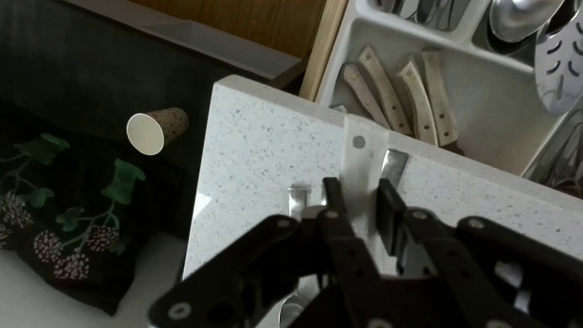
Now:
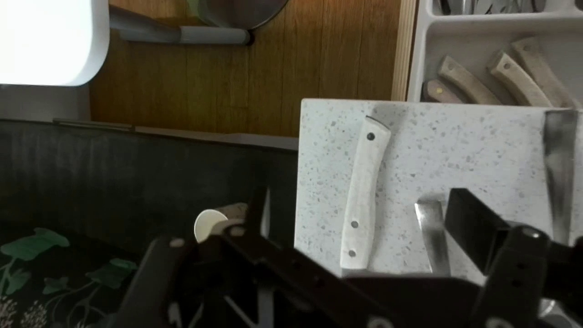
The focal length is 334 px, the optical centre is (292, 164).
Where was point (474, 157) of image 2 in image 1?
[336, 166]
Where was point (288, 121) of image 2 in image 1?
[245, 18]
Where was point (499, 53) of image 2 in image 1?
[408, 58]
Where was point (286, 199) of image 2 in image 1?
hidden
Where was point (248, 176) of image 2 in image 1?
[186, 84]
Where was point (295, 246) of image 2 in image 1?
[197, 192]
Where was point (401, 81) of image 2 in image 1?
[312, 73]
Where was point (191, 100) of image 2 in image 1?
out of view
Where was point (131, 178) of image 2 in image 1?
[63, 56]
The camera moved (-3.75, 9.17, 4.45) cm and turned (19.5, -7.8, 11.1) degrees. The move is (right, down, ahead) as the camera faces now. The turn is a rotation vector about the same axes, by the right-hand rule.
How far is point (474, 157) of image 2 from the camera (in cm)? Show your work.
Match in image 1: (336, 166)
Lens distortion: small
Corrected for the turn = (336, 166) rotated by (-19.5, 7.8, -11.1) degrees = (399, 271)
Shift in y = 271 − 157 = 114 px
Pixels from centre = 271 − 164 = 107 px
Depth = (focal length × move down − pixels from centre × move ahead) / shift = (334 × 9.17 − 107 × 4.45) / 114 = (3062.78 − 476.15) / 114 = 2586.63 / 114 = 22.7 cm
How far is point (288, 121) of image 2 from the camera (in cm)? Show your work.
Match in image 1: (245, 18)
Lens distortion: small
Corrected for the turn = (245, 18) rotated by (-19.5, 7.8, -11.1) degrees = (279, 147)
Shift in y = 147 − 121 = 26 px
Pixels from centre = 147 − 164 = -17 px
Depth = (focal length × move down − pixels from centre × move ahead) / shift = (334 × 9.17 − (-17) × 4.45) / 26 = (3062.78 − (-75.65)) / 26 = 3138.43 / 26 = 120.7 cm
